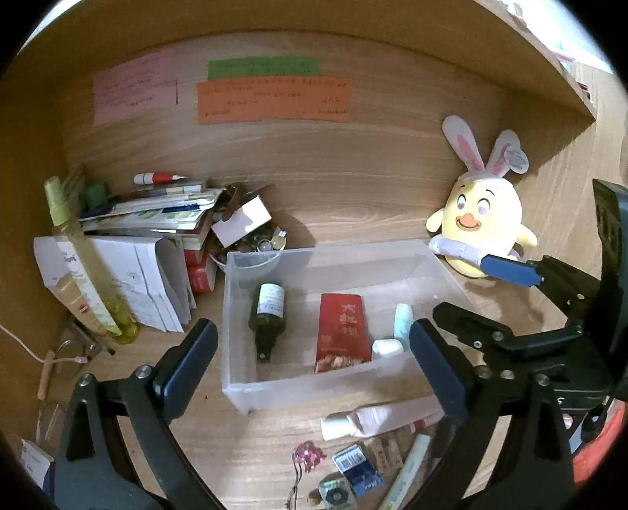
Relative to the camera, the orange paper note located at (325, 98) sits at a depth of twenty-eight centimetres.
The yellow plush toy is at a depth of thirty centimetres.
